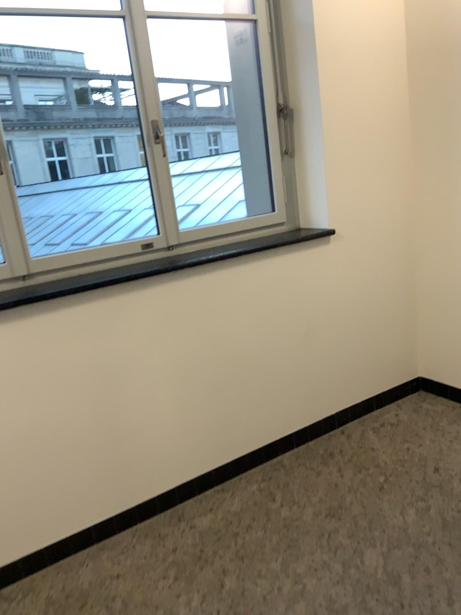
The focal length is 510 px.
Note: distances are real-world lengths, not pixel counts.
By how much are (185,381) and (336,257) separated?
103 centimetres

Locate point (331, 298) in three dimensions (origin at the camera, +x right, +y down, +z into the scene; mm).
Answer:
(535, -15, 2684)

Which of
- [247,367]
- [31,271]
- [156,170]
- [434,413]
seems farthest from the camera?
[434,413]

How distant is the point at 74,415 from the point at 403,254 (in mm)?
1988

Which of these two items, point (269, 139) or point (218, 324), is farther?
point (269, 139)

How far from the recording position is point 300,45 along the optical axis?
2.42m

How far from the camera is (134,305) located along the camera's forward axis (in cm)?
211

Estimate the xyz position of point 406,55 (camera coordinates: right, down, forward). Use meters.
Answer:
(0.93, -1.30, 2.70)

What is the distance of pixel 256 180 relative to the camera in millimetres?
2693

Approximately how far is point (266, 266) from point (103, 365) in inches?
34.7

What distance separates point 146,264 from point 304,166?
38.7 inches

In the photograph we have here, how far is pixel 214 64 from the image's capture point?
437 cm

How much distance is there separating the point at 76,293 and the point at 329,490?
1406mm

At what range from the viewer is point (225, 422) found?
8.03 feet

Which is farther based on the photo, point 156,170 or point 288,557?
point 156,170

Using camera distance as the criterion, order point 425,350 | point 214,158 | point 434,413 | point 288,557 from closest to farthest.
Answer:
point 288,557 → point 434,413 → point 425,350 → point 214,158

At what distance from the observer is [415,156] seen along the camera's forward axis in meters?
2.81

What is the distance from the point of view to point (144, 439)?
7.31 ft

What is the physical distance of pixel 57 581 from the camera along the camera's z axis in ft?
6.46

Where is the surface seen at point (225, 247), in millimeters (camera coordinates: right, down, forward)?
(-18, -256, 2461)

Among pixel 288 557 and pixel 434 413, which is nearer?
pixel 288 557

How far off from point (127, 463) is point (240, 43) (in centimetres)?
217

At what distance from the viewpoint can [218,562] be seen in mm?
1966
